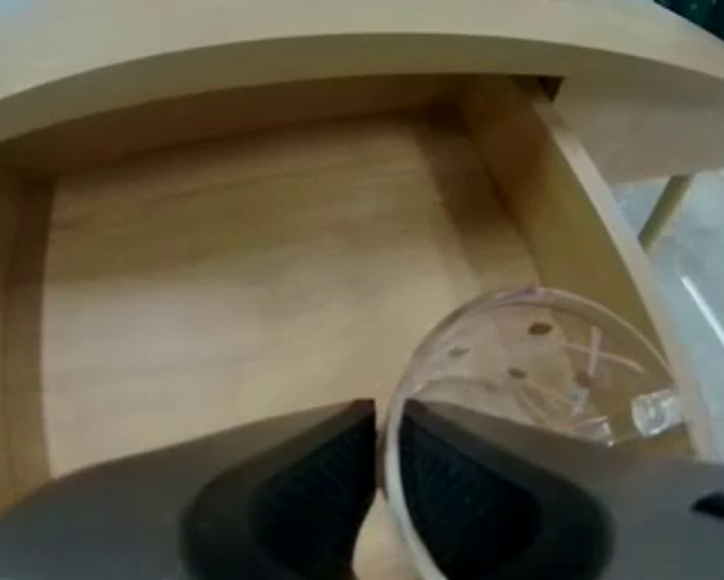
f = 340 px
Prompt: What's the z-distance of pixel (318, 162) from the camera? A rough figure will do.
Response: 20 cm

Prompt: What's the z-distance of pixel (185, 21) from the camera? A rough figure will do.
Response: 10 cm

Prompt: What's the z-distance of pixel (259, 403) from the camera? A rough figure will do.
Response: 16 cm

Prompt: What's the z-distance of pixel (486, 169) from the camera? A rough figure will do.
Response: 20 cm

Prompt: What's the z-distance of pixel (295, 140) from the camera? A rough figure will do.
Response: 21 cm

